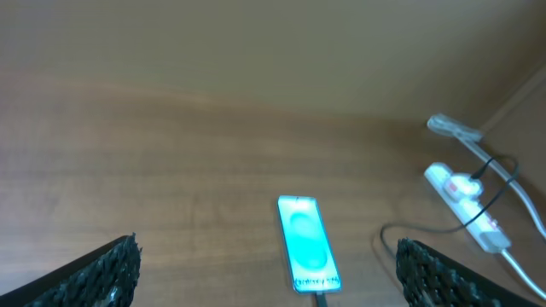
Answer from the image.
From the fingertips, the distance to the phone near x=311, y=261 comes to 12.3 in.
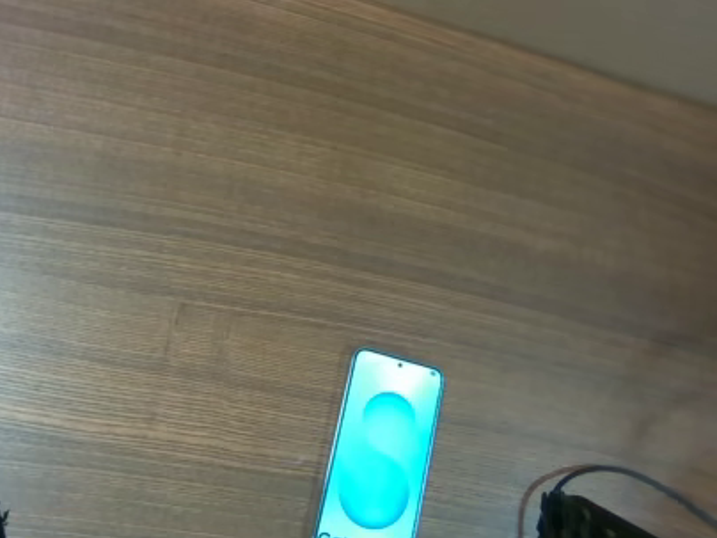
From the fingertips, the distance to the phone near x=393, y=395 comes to 13.0 in.
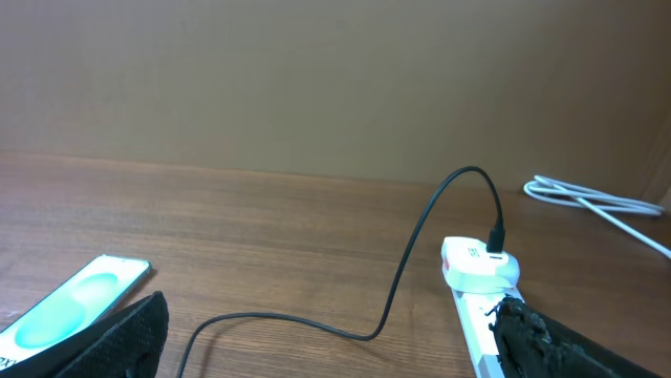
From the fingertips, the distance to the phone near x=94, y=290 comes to 13.7 in.
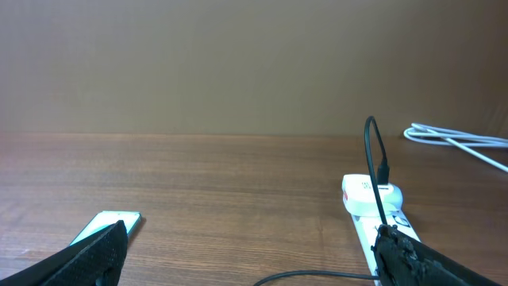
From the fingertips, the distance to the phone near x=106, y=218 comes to 13.9 in.
